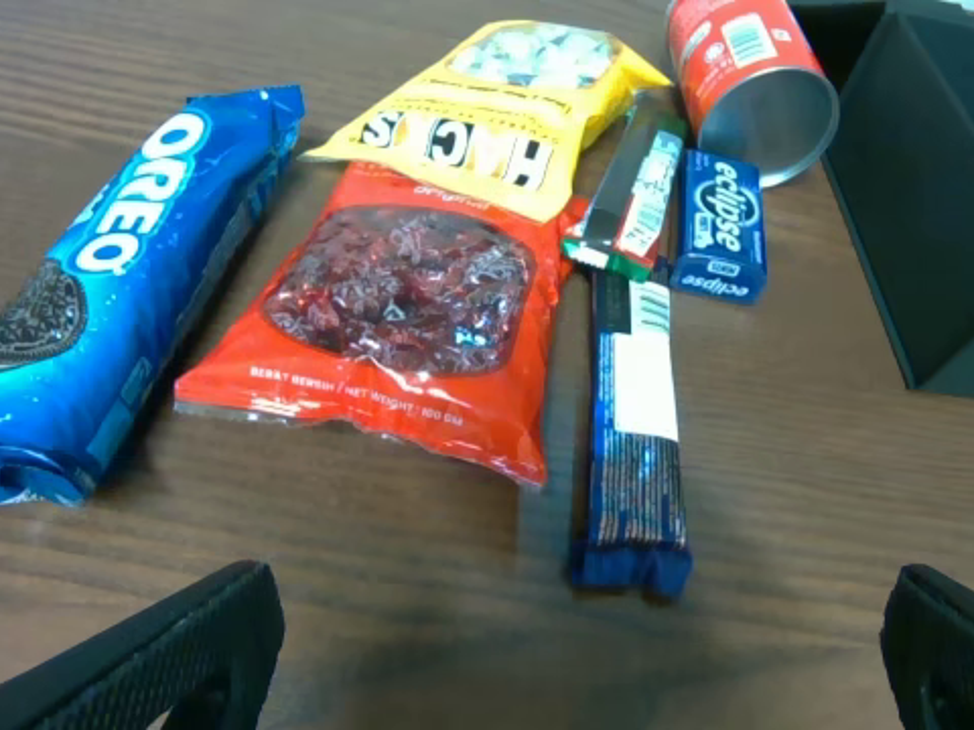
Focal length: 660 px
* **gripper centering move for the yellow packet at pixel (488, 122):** 3.7 cm left / 4.2 cm up
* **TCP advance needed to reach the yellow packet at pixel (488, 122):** 22.6 cm
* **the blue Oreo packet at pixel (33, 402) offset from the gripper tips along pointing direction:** 7.6 cm
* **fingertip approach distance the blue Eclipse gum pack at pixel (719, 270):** 19.7 cm
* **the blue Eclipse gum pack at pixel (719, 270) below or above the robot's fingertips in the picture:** above
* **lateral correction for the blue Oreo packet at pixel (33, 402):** left
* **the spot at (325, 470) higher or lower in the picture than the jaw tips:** higher
